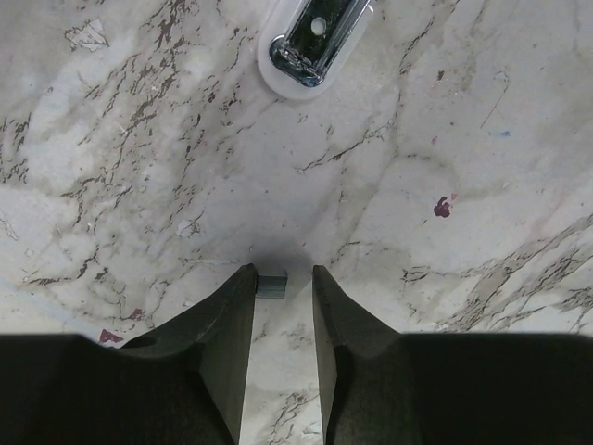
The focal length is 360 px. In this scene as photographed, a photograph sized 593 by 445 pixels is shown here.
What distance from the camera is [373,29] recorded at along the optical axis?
120mm

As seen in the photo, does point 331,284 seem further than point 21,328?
No

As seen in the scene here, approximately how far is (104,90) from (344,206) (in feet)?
0.306

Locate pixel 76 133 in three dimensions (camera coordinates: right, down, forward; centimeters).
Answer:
(-7.4, -3.1, 11.9)

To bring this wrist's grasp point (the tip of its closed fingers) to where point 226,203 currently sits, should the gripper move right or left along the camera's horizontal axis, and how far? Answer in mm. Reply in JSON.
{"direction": "left", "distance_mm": 21}

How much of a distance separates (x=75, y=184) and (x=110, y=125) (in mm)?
25

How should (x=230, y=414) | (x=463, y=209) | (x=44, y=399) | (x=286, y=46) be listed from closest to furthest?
(x=44, y=399) → (x=230, y=414) → (x=286, y=46) → (x=463, y=209)

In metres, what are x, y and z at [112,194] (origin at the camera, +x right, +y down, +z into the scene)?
(-0.067, -0.012, 0.129)

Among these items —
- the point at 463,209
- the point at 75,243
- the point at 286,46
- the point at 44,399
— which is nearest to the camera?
the point at 44,399

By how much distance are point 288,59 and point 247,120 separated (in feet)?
0.082

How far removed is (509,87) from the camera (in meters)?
0.136

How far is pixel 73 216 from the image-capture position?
130mm

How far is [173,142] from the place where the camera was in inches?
4.93

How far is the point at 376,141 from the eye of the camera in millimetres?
137

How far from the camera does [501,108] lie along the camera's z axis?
0.139m

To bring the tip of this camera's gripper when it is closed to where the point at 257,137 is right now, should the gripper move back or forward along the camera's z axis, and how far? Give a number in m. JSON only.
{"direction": "back", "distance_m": 0.020}

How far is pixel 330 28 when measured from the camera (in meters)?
0.111

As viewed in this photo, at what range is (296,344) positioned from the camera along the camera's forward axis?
0.173m

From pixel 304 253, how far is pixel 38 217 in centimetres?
10.0

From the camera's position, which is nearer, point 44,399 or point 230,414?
point 44,399

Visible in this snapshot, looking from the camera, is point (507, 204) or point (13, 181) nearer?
point (13, 181)

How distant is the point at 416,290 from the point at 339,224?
0.177 ft

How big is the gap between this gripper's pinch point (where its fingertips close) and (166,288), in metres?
0.049

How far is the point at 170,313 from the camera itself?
0.507 feet

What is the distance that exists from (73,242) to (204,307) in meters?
0.071

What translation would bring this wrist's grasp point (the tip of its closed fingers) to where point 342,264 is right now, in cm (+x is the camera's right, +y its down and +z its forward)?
(2.5, -0.2, 0.9)

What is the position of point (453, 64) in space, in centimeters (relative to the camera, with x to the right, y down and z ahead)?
(5.5, -5.8, 12.9)
